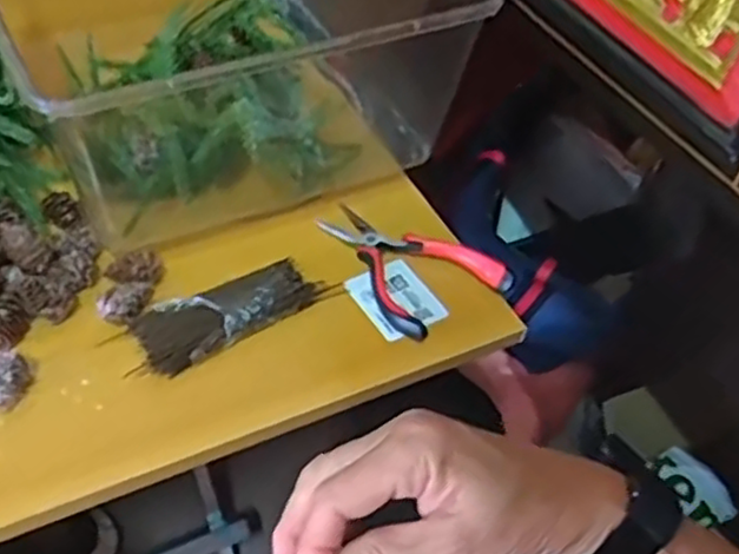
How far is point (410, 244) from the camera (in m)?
0.54
